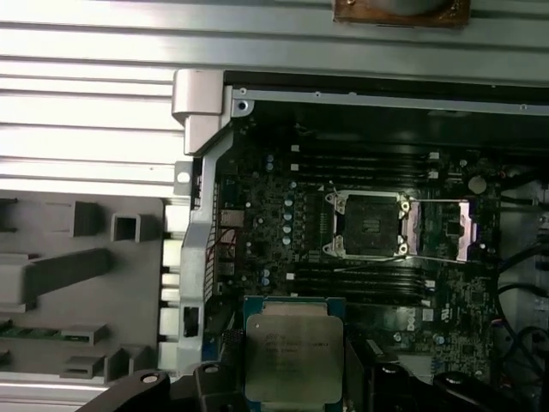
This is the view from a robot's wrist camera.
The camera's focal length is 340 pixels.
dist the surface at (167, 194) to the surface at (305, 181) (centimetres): 16.1
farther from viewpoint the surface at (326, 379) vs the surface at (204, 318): surface at (204, 318)
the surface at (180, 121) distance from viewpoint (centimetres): 24.4
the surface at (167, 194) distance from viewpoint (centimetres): 39.7
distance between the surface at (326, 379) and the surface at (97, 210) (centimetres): 33.9
